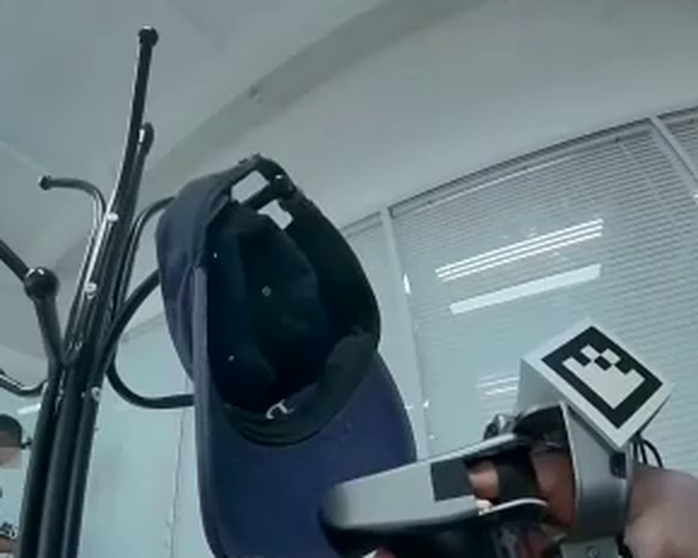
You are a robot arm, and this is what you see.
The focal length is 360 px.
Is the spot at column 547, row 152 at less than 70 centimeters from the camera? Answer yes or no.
no

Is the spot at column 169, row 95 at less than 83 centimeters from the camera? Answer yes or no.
no

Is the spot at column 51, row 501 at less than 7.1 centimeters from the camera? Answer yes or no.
no

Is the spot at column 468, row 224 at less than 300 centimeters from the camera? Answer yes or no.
yes

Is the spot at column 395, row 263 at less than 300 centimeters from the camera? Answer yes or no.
yes

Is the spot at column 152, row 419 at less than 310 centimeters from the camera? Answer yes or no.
yes

